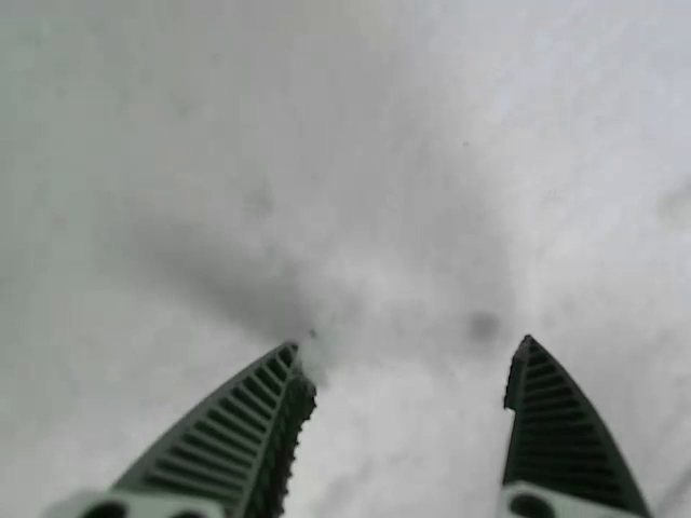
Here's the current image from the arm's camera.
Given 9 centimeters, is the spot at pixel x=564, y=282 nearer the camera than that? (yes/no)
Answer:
no
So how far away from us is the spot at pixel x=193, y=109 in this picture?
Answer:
Roughly 10.2 centimeters from the viewpoint.
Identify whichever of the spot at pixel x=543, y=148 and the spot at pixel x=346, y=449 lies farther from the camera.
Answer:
Probably the spot at pixel x=346, y=449.
